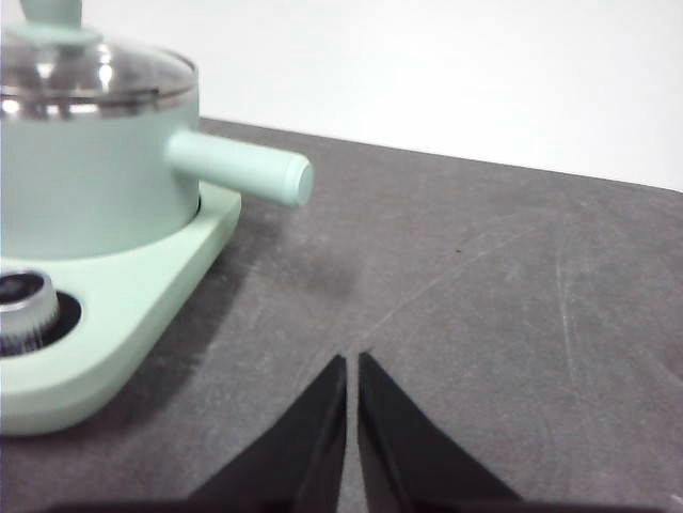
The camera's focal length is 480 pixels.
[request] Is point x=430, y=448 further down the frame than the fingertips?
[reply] Yes.
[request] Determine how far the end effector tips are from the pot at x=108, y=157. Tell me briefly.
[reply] 20.3 cm away.
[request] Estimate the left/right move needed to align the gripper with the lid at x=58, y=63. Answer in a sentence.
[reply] It's 15.8 cm to the left.
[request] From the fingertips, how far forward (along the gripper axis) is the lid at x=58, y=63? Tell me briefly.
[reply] 17.7 cm ahead.
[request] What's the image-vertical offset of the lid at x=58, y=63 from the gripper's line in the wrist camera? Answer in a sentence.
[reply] I'd say 7.4 cm up.
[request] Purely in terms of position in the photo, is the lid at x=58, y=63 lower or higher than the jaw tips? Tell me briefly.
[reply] The lid at x=58, y=63 is higher in the photo.
